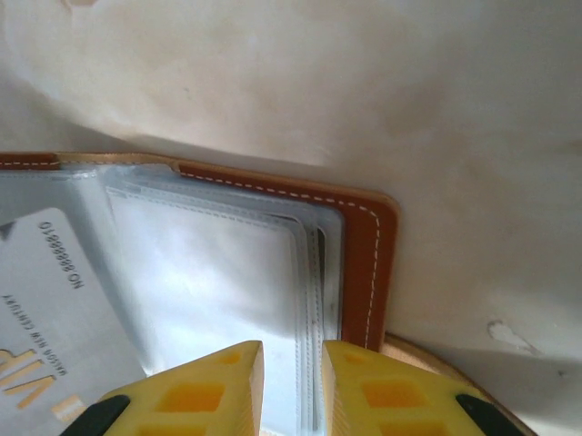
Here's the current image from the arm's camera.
The gripper-frame move from the fingertips to the printed credit card at (45, 301) is 7 centimeters to the left, 1 centimeter up and 2 centimeters forward.
